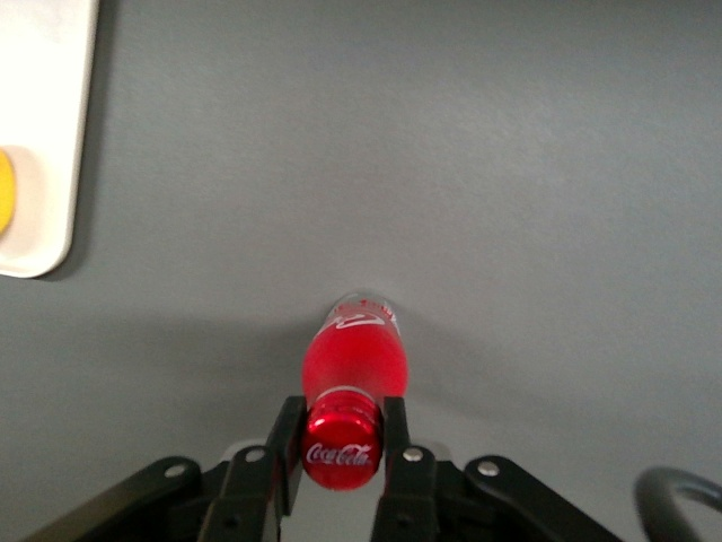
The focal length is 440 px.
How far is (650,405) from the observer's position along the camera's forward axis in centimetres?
31.1

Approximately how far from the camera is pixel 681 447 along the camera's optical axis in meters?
0.312

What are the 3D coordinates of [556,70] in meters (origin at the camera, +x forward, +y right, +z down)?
(0.298, 0.131, -0.139)

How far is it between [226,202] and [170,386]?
0.145 metres

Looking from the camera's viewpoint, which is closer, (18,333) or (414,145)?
(414,145)

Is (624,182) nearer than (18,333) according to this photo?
Yes

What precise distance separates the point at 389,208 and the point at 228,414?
0.640 ft

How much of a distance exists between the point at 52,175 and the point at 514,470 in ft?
1.193

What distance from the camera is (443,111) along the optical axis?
303 millimetres

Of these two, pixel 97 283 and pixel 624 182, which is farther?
pixel 97 283

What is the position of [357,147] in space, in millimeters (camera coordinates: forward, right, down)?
(307, -7, -88)

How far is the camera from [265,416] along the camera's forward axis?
0.324 metres

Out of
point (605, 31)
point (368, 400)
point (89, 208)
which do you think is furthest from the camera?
point (89, 208)

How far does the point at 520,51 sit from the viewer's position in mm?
298

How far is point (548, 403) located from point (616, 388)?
49 millimetres

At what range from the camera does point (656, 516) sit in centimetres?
31.6

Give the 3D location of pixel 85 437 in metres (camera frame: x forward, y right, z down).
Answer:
(0.332, -0.217, 0.128)

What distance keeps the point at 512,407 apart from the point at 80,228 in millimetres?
345

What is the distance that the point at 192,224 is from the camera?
317 mm

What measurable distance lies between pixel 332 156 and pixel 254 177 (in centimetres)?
5.8

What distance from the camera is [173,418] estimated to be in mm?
328

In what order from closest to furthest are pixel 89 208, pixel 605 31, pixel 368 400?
pixel 368 400, pixel 605 31, pixel 89 208

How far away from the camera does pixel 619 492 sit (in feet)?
1.038
